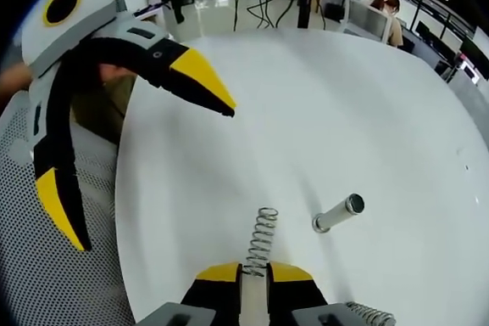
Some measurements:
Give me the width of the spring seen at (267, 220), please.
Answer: 0.015 m
